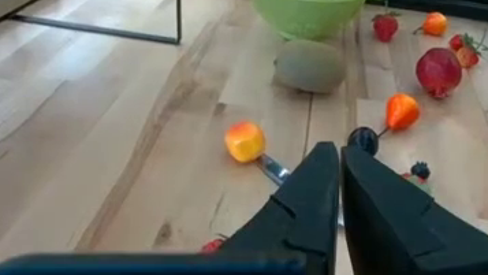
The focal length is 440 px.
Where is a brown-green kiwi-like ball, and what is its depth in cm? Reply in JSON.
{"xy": [309, 64], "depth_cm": 42.6}
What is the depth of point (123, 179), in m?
0.316
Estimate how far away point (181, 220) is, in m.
0.291
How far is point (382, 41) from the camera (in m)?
0.578
